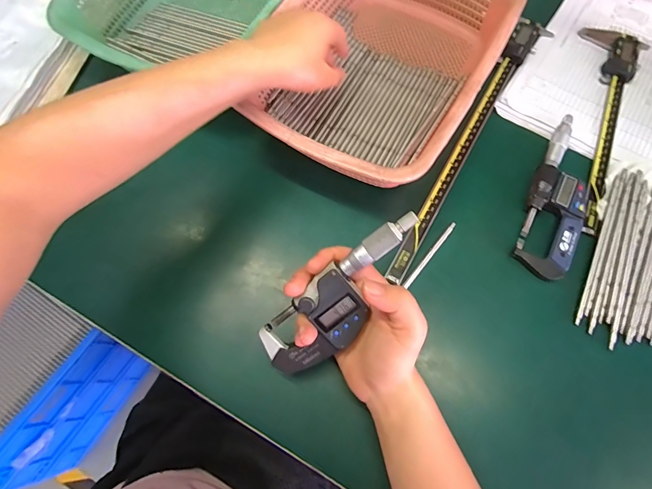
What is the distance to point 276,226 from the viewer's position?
0.40 meters

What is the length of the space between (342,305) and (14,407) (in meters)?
0.78

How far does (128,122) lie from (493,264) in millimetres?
327

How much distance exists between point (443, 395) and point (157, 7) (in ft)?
1.83

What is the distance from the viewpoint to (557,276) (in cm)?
33.2

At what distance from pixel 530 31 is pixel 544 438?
45.3cm

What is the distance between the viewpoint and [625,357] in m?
0.31

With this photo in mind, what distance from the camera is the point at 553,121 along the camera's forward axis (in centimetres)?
39.3

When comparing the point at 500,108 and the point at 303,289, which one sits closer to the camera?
the point at 303,289

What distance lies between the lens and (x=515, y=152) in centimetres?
39.4

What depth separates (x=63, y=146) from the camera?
0.758 ft

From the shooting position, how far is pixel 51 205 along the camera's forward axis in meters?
0.24

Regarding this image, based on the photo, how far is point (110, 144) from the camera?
24.8cm

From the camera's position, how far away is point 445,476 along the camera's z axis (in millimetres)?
252

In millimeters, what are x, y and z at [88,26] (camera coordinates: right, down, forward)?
(-269, -251, 439)

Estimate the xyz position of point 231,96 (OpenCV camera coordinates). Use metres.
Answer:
(-0.072, -0.116, 0.290)

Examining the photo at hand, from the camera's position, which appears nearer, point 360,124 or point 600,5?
point 360,124

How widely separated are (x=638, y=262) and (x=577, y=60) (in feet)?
0.84

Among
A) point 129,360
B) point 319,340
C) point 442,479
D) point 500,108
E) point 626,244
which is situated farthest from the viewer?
point 129,360

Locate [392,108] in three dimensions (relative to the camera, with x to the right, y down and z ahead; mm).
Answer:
(76, -152, 402)

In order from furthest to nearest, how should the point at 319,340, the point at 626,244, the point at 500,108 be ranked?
the point at 500,108 → the point at 626,244 → the point at 319,340

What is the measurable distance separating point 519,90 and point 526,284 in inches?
9.18
